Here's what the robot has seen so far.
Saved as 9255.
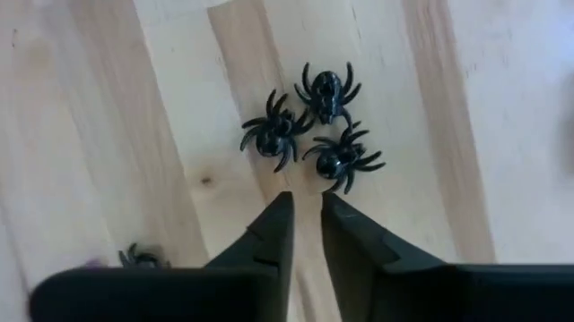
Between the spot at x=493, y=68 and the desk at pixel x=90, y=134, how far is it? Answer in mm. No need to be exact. 182 millimetres
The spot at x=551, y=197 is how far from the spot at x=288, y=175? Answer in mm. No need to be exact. 119 millimetres
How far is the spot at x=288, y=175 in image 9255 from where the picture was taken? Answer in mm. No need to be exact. 133 millimetres
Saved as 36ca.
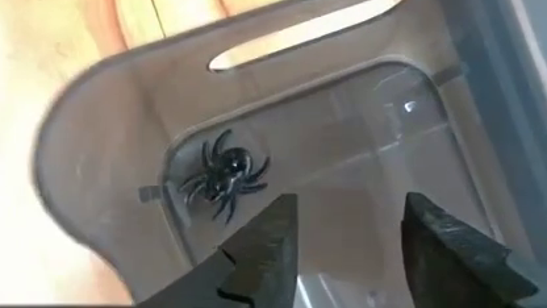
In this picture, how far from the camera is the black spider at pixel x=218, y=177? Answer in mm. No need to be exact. 171 millimetres
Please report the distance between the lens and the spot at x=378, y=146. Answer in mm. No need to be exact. 180 millimetres
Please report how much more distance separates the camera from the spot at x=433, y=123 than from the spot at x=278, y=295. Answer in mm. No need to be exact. 109 millimetres
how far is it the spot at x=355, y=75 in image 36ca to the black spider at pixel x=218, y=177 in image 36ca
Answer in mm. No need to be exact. 71 millimetres
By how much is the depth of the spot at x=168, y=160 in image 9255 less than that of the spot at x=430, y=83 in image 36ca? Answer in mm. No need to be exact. 50 millimetres
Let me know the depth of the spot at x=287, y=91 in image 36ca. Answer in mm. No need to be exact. 177 millimetres
